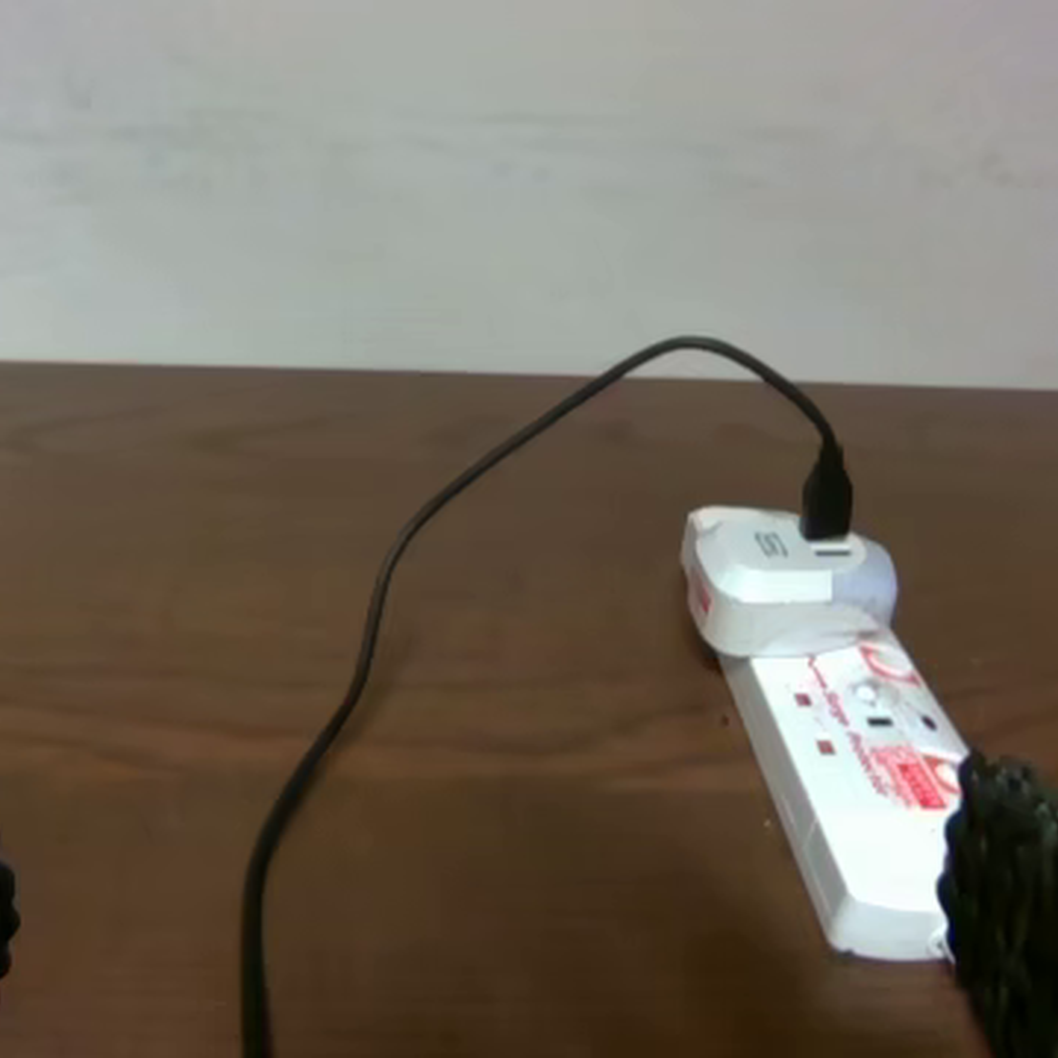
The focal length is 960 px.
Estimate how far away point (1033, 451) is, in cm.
53.0
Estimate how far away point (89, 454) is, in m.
0.520
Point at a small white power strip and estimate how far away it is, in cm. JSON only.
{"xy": [856, 739], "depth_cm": 30.2}
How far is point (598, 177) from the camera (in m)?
0.560
